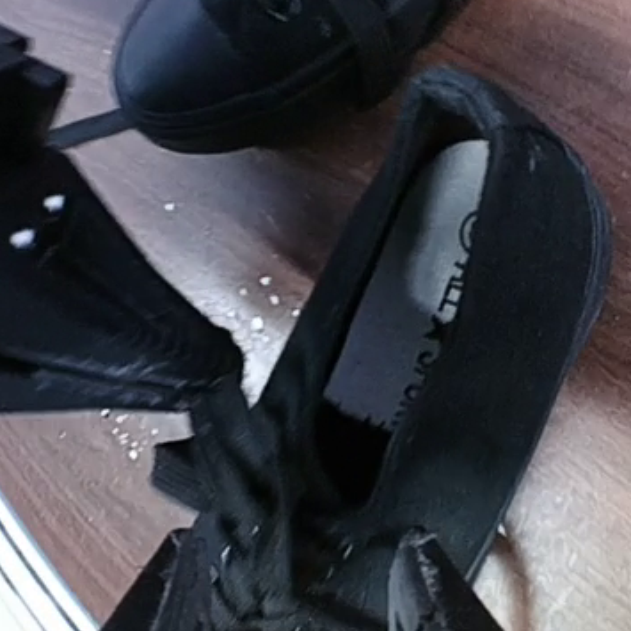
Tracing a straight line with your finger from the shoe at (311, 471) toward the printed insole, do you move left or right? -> right
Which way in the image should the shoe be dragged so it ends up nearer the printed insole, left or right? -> right
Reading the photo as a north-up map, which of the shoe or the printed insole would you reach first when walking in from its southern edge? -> the shoe
